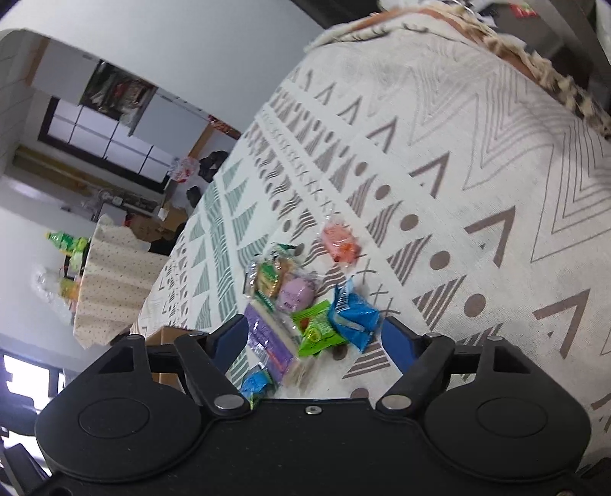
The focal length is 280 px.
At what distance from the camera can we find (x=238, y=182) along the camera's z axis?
0.531 metres

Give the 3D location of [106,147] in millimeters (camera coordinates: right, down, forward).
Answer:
(-2408, -1195, 2511)

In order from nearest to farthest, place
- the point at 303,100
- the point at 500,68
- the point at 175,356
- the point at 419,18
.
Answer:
1. the point at 175,356
2. the point at 500,68
3. the point at 419,18
4. the point at 303,100

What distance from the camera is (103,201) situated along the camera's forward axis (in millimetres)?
2566

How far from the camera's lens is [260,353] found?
28.8 centimetres

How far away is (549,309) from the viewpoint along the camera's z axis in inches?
5.19

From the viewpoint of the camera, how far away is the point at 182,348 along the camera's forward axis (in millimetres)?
80

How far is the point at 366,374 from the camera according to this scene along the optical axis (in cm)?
22.2

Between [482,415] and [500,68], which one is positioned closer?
[482,415]

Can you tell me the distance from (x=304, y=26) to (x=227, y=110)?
633 millimetres

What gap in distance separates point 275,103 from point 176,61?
104.4 cm

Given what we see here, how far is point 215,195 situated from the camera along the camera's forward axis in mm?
602

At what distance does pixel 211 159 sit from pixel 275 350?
6.489 ft

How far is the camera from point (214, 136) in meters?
2.369

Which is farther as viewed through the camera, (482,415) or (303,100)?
(303,100)

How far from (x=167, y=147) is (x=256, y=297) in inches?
107.20

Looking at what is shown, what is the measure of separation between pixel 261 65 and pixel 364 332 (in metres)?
1.506

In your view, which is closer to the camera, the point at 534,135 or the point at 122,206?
the point at 534,135

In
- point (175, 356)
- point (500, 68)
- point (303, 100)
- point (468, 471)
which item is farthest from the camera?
point (303, 100)

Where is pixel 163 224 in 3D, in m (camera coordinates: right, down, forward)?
(-1.214, -0.207, 2.079)

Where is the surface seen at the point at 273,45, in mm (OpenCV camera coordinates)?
(-206, -1072, 1195)

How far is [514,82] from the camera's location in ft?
0.531

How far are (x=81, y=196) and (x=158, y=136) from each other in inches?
52.73
